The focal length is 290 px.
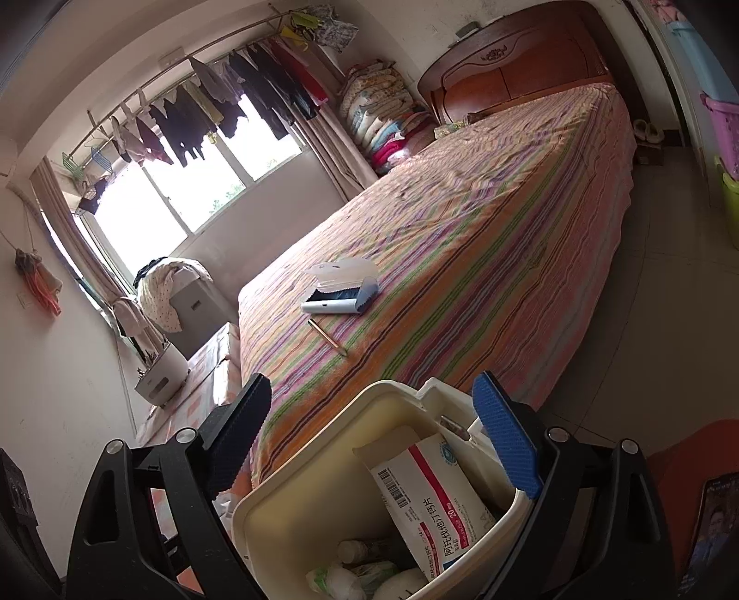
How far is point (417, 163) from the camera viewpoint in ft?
4.35

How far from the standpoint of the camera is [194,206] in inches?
88.54

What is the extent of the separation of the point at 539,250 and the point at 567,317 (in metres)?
0.16

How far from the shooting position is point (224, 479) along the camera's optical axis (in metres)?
0.06

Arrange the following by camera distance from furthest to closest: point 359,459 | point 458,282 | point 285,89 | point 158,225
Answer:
1. point 158,225
2. point 285,89
3. point 458,282
4. point 359,459

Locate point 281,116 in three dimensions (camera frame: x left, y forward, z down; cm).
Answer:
(76.3, 197.5, -159.9)

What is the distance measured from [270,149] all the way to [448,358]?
292.6 centimetres

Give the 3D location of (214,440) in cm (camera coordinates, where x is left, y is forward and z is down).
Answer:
(4.6, 6.8, 4.1)

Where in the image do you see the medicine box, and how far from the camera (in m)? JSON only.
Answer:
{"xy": [429, 498], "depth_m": 0.179}

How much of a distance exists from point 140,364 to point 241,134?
231.0 centimetres

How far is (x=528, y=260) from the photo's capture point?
39.1cm

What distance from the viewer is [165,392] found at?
690 millimetres

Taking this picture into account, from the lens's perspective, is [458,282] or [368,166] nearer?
[458,282]

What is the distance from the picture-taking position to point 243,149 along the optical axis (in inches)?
92.70

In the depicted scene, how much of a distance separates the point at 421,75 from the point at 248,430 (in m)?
2.73

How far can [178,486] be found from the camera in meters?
0.04

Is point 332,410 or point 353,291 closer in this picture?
point 332,410

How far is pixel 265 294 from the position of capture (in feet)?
2.94
